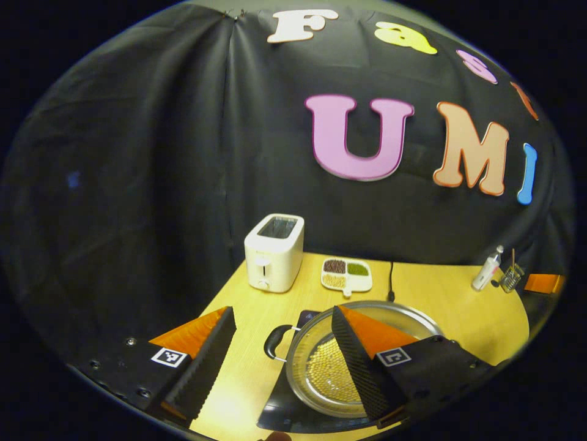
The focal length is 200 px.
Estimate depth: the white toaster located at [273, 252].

About 448 millimetres from the camera.

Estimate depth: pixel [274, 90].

About 494 millimetres from the camera.

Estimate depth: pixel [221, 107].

About 540 millimetres from the camera.

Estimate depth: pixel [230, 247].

About 743 millimetres from the camera.

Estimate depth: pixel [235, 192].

About 659 millimetres from the camera.

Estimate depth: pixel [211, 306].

About 424 millimetres from the camera.

